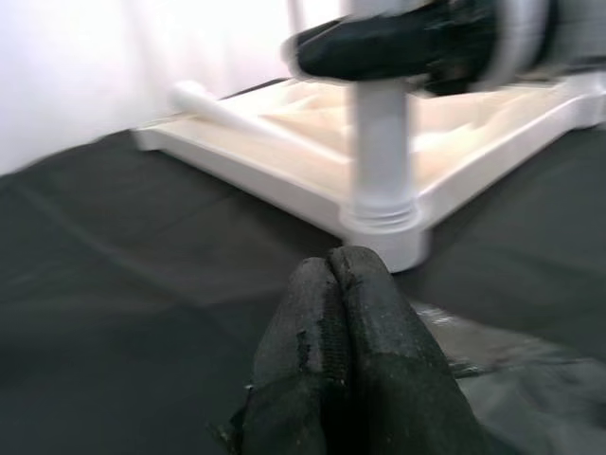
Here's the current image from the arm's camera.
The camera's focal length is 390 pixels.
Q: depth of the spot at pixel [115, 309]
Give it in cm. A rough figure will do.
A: 26 cm
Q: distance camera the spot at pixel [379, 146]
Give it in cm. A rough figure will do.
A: 23 cm
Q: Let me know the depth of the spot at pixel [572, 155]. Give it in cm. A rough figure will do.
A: 38 cm
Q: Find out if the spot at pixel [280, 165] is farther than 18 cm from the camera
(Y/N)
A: Y
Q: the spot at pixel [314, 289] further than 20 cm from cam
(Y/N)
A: N
